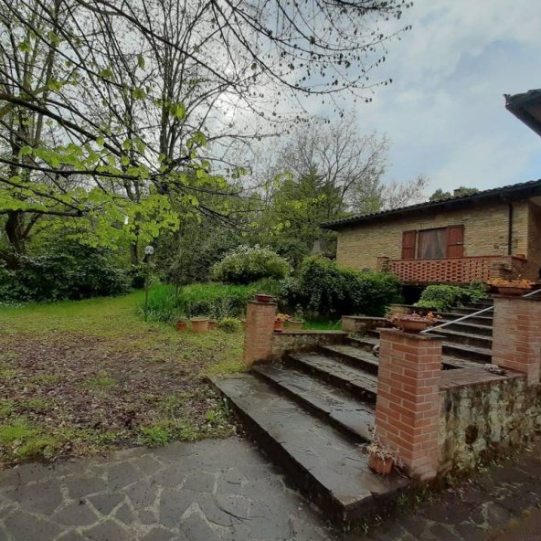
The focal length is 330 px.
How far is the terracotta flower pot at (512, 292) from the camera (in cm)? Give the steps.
Edge pixels: (495, 288), (529, 290)
Real size ~ 37.4 cm
Apparent size = sqrt((529 - 495)**2 + (290 - 288)**2) = 34 px
Distance = focal length * real size / apparent size = 330 * 37.4 / 34 = 363.0 cm
